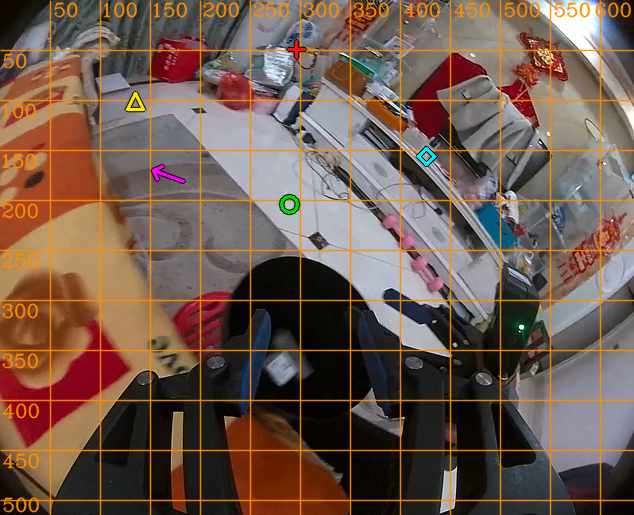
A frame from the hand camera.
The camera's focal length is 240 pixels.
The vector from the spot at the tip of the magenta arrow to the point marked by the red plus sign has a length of 145.6 centimeters.
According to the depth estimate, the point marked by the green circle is 113.4 centimeters from the camera.
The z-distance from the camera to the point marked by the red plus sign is 135.6 centimeters.
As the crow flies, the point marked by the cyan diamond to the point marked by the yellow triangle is 184.2 centimeters.
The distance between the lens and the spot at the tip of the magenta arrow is 81.0 centimeters.
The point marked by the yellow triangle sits 95.6 centimeters from the camera.
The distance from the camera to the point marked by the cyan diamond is 128.6 centimeters.
